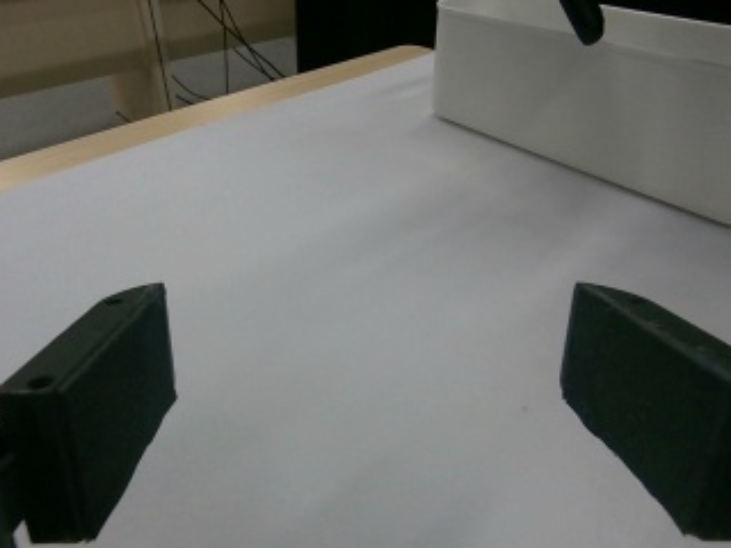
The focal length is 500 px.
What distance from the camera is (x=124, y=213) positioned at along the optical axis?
1.079ft

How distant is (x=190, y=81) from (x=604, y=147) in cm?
194.5

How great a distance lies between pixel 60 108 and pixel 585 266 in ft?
7.763

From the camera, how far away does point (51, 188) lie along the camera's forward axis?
0.346 metres

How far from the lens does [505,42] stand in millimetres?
389

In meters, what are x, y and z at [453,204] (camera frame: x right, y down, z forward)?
(0.063, -0.050, 0.365)

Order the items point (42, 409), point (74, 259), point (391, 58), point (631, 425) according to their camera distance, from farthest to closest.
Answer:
point (391, 58) > point (74, 259) > point (631, 425) > point (42, 409)

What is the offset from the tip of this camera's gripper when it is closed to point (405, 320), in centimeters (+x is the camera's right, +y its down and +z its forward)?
(2.0, 1.8, 15.6)

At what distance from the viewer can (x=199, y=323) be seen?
0.257 meters

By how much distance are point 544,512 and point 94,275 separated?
0.259 m

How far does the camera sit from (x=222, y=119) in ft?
1.484

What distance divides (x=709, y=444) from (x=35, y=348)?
0.878ft

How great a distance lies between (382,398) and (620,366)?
153mm

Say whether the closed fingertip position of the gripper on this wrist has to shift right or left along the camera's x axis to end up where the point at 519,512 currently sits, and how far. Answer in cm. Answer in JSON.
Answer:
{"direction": "right", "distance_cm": 5.8}

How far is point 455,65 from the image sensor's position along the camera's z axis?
427 mm

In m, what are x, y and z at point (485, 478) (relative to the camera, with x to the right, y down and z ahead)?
(0.048, 0.083, 0.205)

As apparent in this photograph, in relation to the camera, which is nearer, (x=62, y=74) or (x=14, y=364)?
(x=14, y=364)

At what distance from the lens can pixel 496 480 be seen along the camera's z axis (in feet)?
0.669

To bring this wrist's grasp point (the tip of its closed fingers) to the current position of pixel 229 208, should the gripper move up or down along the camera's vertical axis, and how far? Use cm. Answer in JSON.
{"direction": "up", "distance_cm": 5.3}

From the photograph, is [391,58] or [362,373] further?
[391,58]

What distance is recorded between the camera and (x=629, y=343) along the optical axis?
0.086 m

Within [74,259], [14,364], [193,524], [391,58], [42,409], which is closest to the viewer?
[42,409]

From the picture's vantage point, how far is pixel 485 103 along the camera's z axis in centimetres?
42.8

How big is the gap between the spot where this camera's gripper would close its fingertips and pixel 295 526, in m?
0.114

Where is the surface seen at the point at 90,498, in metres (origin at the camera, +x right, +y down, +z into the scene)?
(-0.039, 0.032, 0.067)

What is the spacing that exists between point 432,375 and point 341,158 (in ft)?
0.738

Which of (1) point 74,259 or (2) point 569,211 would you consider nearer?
(1) point 74,259
